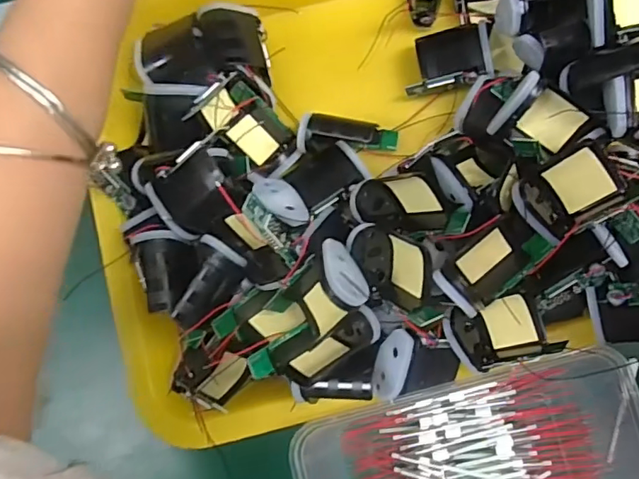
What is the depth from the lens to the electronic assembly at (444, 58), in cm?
30.5
